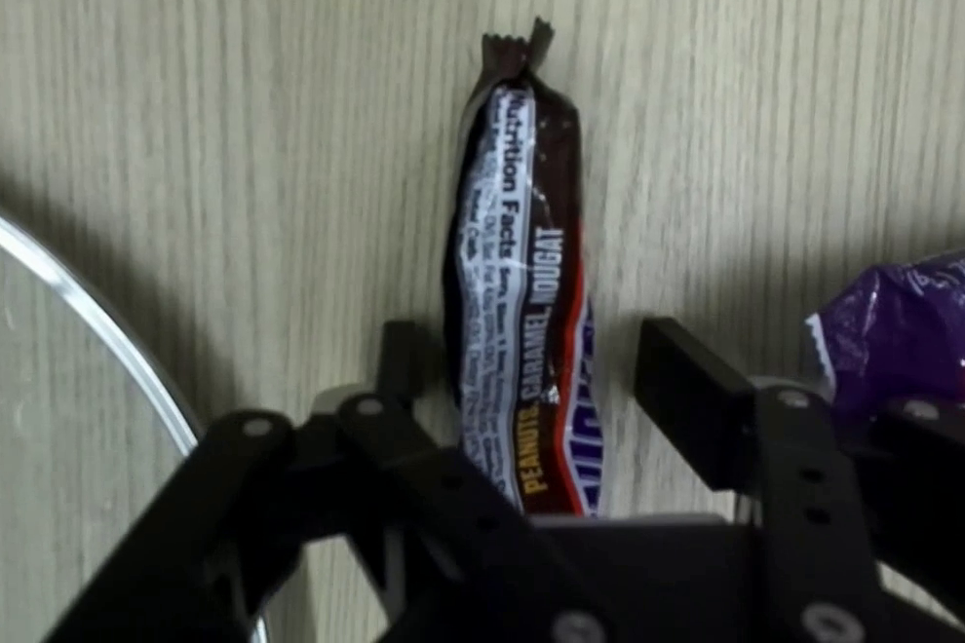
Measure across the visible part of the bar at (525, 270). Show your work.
True size ≈ 2.9 cm
Endpoints: (442, 276), (584, 266)
Size in the image = sqrt((584 - 442)^2 + (276 - 266)^2) = 142 px
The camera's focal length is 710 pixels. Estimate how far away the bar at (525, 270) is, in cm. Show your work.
Distance = focal length * true size / size in the image = 710 * 2.9 / 142 = 14.5 cm
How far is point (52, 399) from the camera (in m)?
0.17
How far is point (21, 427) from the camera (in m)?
0.17
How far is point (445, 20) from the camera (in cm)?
16.1
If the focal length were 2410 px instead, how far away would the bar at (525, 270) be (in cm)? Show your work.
Distance = focal length * true size / size in the image = 2410 * 2.9 / 142 = 49.2 cm
